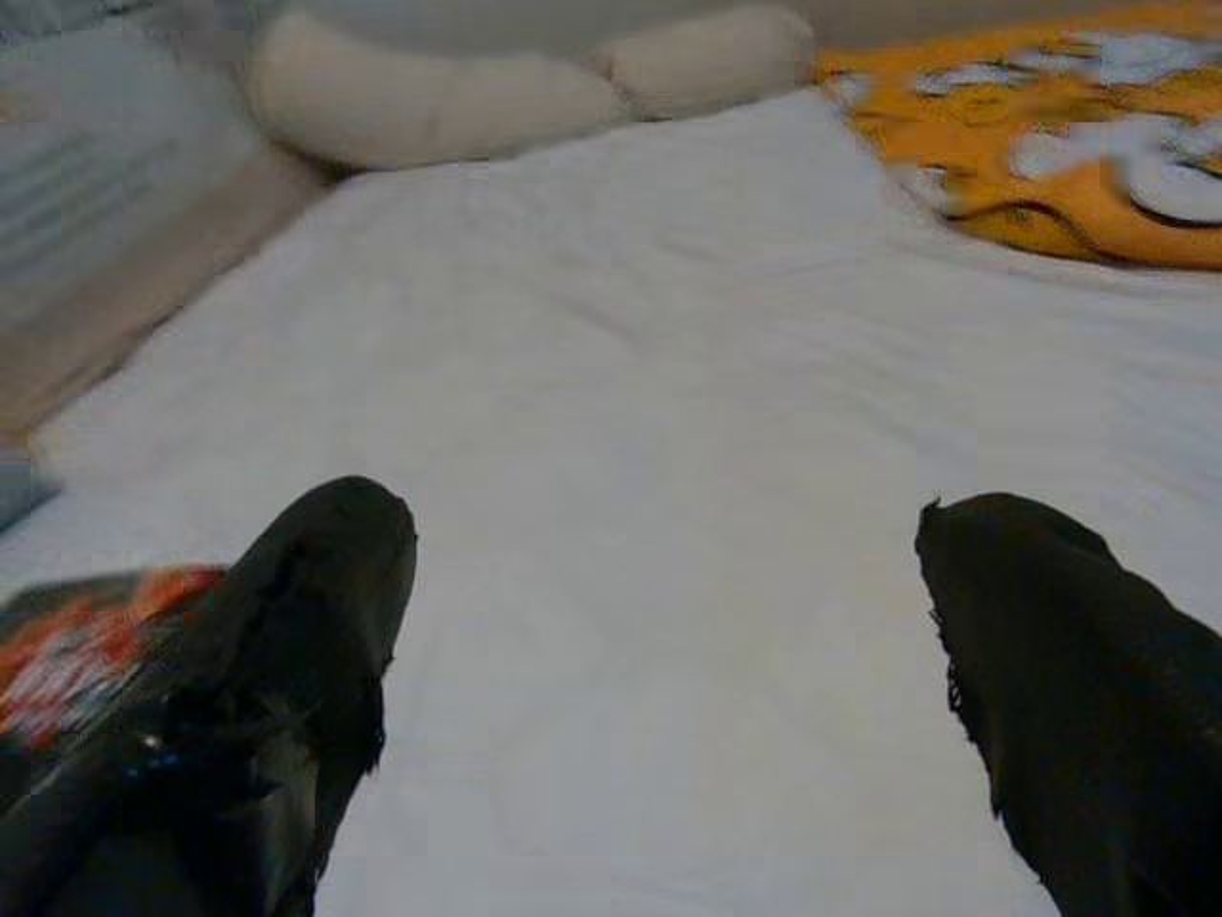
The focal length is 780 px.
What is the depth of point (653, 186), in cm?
81.8
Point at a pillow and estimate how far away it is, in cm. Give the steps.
Pixel: (739, 56)
Edges: (617, 86), (813, 35)
Span in the image = sqrt((813 - 617)**2 + (86 - 35)**2) = 203 px
Physical span ~ 27.0 cm
Depth = focal length * physical span / span in the image = 780 * 27.0 / 203 = 103.7 cm
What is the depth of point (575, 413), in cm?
48.9
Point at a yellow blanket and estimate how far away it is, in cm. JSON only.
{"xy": [1066, 138], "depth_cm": 66.8}
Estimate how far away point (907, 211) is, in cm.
63.9
